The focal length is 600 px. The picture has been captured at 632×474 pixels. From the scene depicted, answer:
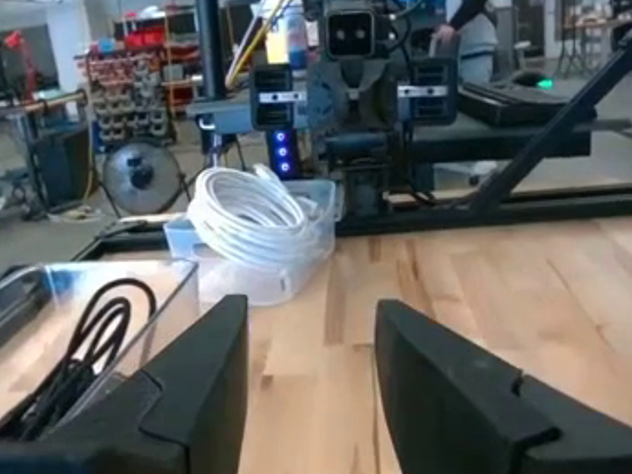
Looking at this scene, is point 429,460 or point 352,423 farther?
point 352,423

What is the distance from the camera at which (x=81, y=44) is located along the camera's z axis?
3919mm

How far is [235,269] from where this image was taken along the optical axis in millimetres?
518

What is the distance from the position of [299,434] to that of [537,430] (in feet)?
0.962

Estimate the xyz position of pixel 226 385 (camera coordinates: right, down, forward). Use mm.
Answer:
(-12, 20, 78)

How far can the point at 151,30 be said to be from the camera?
3.706 m

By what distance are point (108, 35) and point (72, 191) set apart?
1.263 meters

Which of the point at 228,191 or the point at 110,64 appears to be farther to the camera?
the point at 110,64

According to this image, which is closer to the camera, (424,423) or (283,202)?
(424,423)

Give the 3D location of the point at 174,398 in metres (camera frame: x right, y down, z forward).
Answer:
(-0.016, 0.019, 0.068)

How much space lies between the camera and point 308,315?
46.6 centimetres

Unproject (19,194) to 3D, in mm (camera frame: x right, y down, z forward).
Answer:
(-1804, -256, 3430)

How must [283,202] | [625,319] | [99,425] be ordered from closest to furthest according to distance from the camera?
[99,425], [625,319], [283,202]

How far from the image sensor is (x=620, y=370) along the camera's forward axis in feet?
1.245

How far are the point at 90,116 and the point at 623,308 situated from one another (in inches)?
141.56

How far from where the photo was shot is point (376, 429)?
33.7 centimetres

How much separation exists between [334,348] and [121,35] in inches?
149.48

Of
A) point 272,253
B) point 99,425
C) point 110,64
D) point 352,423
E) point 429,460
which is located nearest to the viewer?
point 99,425

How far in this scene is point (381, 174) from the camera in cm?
68.0

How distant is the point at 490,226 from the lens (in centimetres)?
60.5

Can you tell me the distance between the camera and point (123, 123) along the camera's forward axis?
11.725 ft

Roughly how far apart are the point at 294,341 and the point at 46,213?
306.8cm

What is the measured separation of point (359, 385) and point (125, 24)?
3.823 metres
